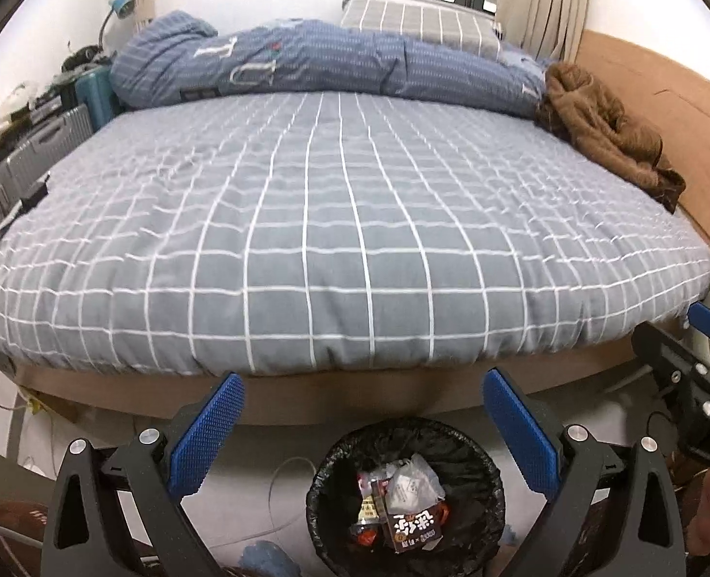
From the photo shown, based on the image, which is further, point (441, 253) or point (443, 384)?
point (443, 384)

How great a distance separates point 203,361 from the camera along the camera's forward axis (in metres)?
0.211

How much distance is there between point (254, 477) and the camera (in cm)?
52.0

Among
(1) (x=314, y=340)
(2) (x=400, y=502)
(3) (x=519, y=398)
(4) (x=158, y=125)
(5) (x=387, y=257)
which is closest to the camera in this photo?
(3) (x=519, y=398)

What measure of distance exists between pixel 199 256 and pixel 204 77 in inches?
34.32

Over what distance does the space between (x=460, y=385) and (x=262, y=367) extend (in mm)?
240

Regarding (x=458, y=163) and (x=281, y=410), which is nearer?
(x=281, y=410)

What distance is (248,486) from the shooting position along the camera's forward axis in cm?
50.4

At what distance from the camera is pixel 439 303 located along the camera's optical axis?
9.04 inches

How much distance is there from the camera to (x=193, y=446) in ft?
0.223

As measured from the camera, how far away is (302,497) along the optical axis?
0.499 m

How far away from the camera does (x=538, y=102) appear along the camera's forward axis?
79.6cm

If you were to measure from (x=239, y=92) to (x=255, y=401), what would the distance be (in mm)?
915

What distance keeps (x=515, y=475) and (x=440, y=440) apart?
351mm

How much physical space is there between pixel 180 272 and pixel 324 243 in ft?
0.413

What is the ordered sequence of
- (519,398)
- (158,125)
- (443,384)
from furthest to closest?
(158,125)
(443,384)
(519,398)

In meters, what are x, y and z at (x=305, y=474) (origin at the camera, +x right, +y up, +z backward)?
(-0.106, -0.391, -0.534)

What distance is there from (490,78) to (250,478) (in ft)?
4.335

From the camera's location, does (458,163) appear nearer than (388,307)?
No

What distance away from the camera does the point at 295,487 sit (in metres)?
0.513

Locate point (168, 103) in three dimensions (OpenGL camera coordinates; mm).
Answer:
(-652, 646, -737)

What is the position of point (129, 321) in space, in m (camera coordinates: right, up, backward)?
(-0.195, -0.028, -0.202)

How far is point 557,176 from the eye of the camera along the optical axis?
45.1cm
